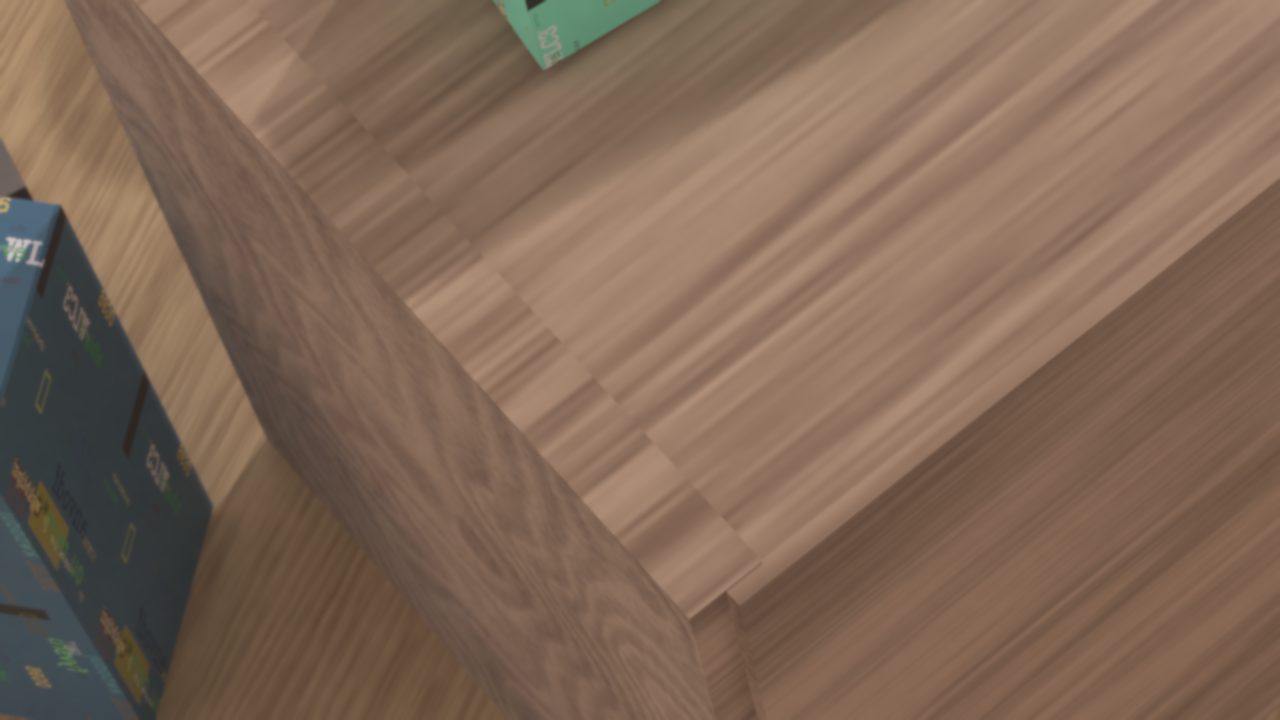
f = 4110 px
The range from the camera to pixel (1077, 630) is 31.7 inches.
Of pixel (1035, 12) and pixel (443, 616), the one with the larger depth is pixel (443, 616).
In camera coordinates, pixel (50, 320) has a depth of 33.8 inches.
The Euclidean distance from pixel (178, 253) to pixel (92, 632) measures 5.6 inches.
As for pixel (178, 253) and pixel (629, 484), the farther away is pixel (178, 253).
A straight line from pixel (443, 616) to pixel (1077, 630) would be 7.3 inches long.
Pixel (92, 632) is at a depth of 35.9 inches.
